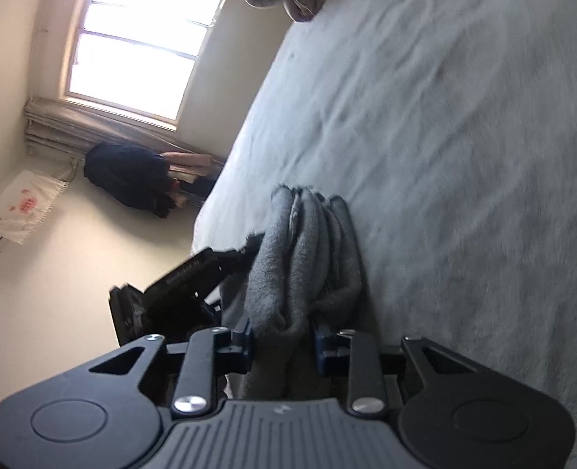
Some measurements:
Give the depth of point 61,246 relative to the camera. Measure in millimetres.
1846
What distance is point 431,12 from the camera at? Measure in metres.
0.195
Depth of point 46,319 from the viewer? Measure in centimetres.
147.9
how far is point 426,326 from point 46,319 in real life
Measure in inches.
87.0
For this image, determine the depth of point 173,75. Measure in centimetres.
218.4
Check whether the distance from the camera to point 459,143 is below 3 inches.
nope
